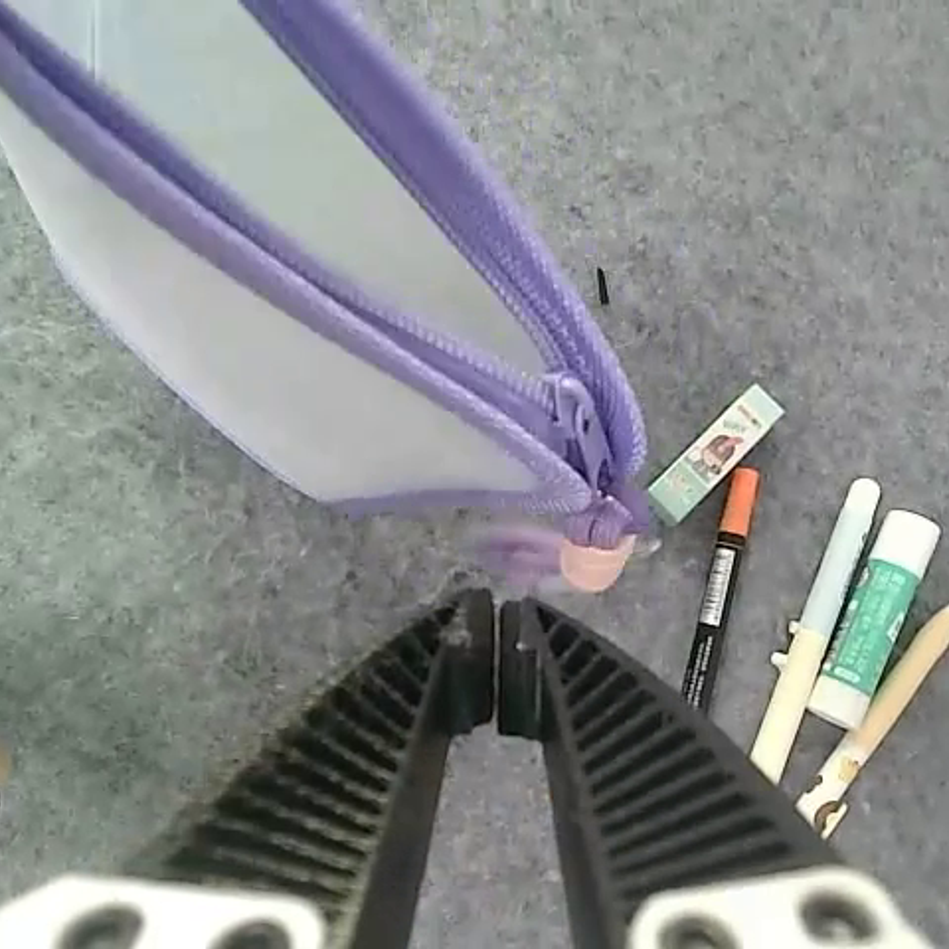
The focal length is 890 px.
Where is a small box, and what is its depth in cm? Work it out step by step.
Pixel: (718, 451)
Edge pixels: (658, 510), (771, 397)
Apparent size = √((771 - 658)² + (510 - 397)²) = 160 px
Actual size ≈ 6.3 cm
Depth = focal length · actual size / apparent size = 890 · 6.3 / 160 = 35.0 cm
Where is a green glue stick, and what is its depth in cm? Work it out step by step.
Pixel: (874, 613)
Edge pixels: (830, 723), (915, 514)
Apparent size = √((915 - 830)² + (723 - 514)²) = 226 px
Actual size ≈ 8.3 cm
Depth = focal length · actual size / apparent size = 890 · 8.3 / 226 = 32.7 cm
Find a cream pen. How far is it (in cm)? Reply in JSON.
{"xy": [890, 714], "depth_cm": 32.6}
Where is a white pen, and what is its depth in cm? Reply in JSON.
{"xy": [819, 625], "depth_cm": 32.7}
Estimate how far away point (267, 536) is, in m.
0.325
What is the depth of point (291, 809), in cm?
8.9
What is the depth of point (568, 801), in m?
0.096
